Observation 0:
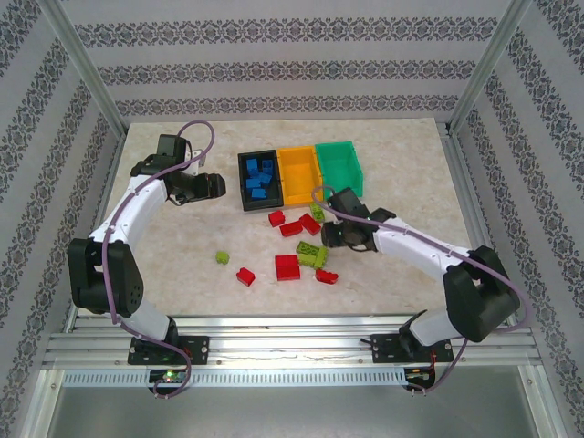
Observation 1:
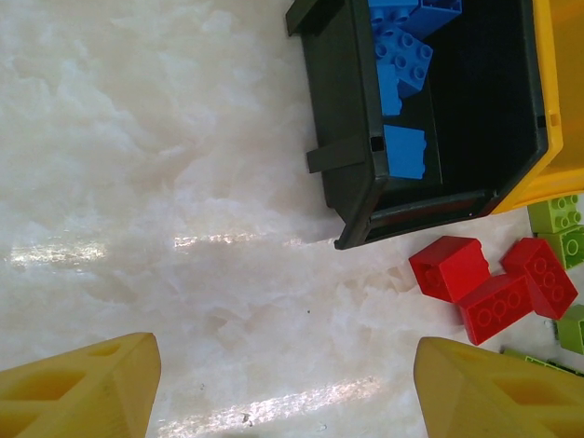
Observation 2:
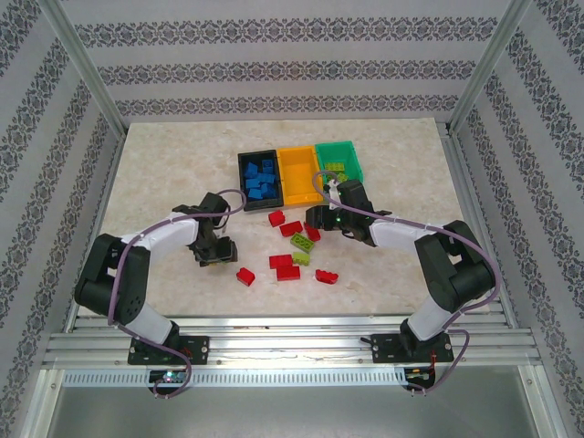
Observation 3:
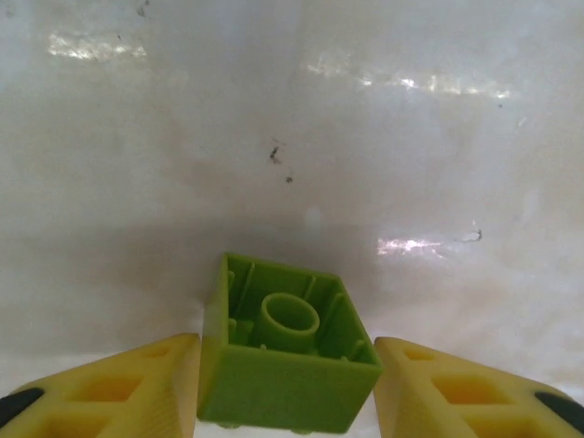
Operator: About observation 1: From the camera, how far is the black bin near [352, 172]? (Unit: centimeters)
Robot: 20 centimeters
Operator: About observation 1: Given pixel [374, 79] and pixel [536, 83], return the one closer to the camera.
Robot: Pixel [374, 79]
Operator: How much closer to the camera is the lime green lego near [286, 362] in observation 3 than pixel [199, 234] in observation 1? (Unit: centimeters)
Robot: 16 centimeters
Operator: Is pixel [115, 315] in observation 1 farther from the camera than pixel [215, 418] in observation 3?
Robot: Yes
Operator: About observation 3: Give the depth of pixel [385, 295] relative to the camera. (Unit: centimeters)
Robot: 10 centimeters
